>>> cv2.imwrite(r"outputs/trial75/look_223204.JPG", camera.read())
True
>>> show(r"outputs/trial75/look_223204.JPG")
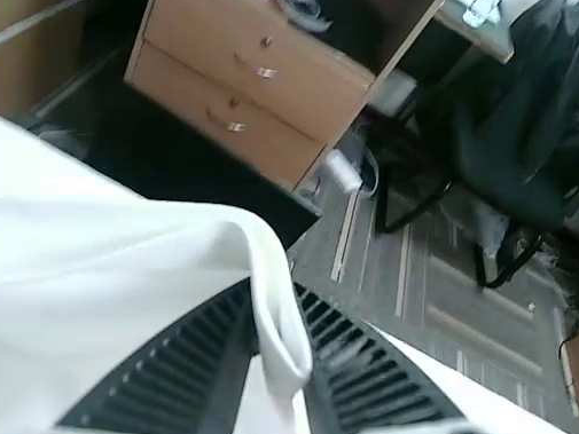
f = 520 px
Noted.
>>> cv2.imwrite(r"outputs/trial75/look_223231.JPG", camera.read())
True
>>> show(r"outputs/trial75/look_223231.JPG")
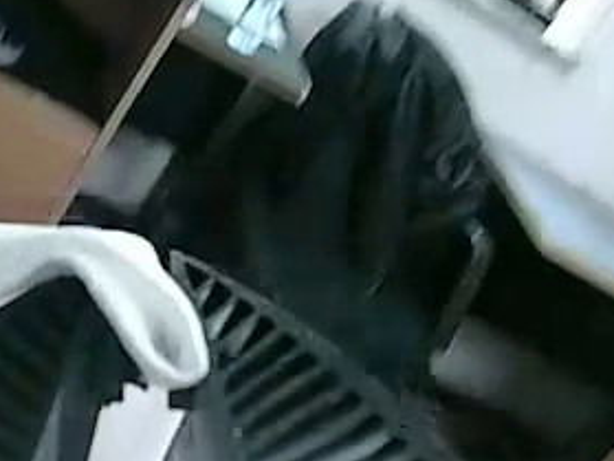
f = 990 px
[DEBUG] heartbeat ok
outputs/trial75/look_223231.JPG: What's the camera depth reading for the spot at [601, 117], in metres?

2.7 m

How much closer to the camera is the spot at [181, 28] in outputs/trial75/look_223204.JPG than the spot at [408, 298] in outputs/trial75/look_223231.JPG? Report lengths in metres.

0.9 m

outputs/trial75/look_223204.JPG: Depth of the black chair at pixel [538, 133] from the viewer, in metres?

1.7 m

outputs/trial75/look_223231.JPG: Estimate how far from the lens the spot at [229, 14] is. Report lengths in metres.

1.8 m

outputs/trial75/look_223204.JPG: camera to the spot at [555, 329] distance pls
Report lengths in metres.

1.9 m

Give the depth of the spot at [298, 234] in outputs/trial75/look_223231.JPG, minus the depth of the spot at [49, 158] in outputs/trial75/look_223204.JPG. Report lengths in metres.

1.6 m

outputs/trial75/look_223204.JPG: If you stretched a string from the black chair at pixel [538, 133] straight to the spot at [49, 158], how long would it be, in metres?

1.7 m

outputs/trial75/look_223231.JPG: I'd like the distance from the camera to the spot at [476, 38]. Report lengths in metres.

2.6 m

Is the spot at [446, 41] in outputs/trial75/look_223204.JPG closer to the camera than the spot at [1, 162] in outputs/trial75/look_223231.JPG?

No

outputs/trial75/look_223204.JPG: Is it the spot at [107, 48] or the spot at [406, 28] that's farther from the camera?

The spot at [107, 48]

